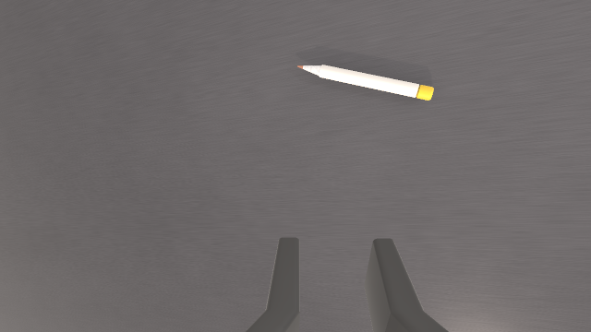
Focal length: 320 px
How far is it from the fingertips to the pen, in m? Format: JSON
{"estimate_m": 0.156}
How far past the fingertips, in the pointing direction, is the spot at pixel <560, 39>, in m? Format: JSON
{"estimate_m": 0.133}
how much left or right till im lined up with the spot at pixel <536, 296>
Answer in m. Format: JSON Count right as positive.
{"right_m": 0.162}
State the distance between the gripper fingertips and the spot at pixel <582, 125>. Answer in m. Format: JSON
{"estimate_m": 0.197}
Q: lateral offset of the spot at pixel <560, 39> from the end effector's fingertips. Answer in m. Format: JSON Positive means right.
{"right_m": 0.142}
